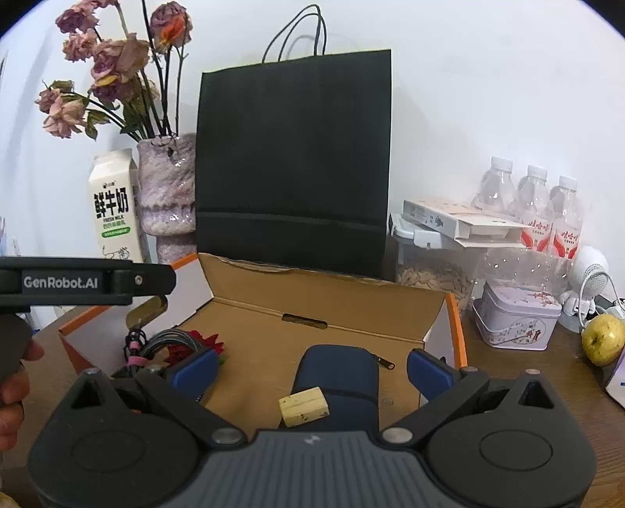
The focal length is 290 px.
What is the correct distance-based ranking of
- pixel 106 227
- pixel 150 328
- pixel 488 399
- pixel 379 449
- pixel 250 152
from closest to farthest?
1. pixel 379 449
2. pixel 488 399
3. pixel 150 328
4. pixel 250 152
5. pixel 106 227

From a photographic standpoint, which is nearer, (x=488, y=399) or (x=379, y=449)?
(x=379, y=449)

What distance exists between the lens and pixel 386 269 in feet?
1.113

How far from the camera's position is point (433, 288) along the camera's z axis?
1.046 ft

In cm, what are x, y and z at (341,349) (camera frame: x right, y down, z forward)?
(2.5, 6.3, 26.1)

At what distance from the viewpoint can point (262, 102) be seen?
0.948 ft

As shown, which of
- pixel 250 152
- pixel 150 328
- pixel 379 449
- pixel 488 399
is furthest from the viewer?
pixel 250 152

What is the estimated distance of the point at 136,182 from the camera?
1.174ft

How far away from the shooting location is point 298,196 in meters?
0.319

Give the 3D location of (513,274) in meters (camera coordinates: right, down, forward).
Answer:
(0.277, -0.009, 0.335)

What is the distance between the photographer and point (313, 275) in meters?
0.325

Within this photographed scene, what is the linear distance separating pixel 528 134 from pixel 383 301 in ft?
1.102

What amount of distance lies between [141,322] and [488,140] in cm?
50.6

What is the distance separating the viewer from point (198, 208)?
1.186ft

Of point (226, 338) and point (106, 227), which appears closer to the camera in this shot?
point (226, 338)

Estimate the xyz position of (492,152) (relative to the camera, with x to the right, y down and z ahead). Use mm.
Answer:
(256, -184, 329)

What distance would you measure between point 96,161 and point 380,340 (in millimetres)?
487

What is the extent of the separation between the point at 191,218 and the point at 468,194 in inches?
15.71

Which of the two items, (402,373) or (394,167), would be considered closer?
(402,373)

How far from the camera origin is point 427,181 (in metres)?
0.375

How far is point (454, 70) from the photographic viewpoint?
0.294m

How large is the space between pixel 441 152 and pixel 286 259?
26.4cm

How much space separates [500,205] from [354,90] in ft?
0.829
